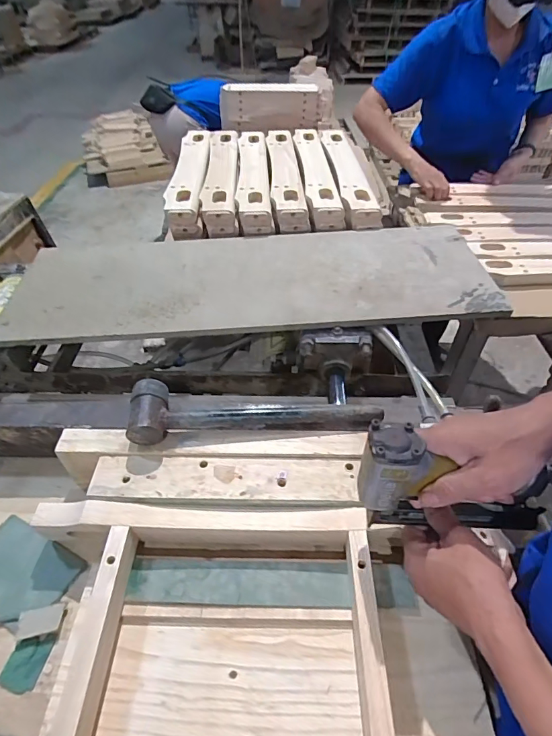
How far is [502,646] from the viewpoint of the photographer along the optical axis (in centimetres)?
32.1

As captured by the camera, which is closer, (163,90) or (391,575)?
(391,575)

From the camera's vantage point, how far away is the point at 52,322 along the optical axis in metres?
0.680

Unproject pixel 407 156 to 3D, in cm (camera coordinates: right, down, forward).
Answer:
(35.8, -57.3, 114.6)

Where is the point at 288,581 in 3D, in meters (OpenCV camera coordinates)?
(0.014, 0.243, 0.479)

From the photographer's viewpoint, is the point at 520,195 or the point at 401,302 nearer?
the point at 401,302

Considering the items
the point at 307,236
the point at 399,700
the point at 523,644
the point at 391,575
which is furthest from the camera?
the point at 307,236

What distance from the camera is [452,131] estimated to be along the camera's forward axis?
4.155ft

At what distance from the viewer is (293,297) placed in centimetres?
69.9

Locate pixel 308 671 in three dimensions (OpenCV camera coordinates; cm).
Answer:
(3.3, 31.1, 43.3)

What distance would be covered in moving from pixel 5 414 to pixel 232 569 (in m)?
0.377

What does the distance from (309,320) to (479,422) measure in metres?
0.330

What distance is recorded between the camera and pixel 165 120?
2.266 metres

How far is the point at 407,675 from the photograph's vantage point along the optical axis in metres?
0.430

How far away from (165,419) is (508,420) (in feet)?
1.262

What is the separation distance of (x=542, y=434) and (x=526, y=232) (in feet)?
2.833

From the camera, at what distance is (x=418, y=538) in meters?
0.427

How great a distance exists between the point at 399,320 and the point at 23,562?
24.09 inches

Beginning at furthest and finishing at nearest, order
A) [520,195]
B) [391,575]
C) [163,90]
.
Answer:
[163,90], [520,195], [391,575]

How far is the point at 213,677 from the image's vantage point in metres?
0.427

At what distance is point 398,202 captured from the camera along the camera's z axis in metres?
1.285

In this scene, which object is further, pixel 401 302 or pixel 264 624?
pixel 401 302

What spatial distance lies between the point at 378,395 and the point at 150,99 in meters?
2.216
